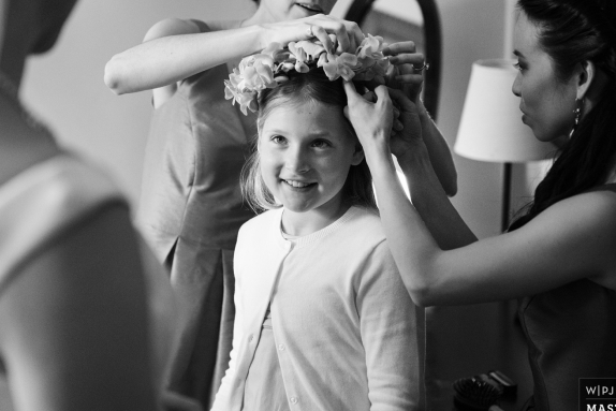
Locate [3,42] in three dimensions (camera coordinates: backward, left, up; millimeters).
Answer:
(-424, 185, 99)

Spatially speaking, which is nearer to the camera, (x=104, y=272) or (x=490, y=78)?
(x=104, y=272)

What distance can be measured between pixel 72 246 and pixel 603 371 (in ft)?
2.90

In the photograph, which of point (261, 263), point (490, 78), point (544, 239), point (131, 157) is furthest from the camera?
point (490, 78)

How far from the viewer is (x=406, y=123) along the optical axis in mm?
1144

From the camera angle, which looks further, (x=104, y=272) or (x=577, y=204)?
(x=577, y=204)

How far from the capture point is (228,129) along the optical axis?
4.45 ft

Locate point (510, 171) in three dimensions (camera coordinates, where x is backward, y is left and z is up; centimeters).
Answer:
(-209, -59, 10)

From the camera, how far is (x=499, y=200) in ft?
6.89

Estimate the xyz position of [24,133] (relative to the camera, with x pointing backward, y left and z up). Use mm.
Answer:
(-406, 165, 42)

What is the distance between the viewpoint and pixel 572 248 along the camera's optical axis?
3.19ft

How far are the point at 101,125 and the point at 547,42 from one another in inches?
39.1

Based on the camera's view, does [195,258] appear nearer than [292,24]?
No

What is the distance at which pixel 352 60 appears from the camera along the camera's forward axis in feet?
3.45

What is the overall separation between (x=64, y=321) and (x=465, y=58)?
184 centimetres

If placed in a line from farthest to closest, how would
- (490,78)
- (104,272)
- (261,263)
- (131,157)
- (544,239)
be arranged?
(490,78)
(131,157)
(261,263)
(544,239)
(104,272)

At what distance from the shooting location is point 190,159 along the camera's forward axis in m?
1.34

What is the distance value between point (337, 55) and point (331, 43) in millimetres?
21

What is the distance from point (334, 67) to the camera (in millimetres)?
1051

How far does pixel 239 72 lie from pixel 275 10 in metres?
0.26

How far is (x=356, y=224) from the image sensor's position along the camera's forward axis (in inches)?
45.4

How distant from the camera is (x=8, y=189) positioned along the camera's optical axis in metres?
0.39

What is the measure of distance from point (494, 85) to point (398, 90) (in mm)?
874
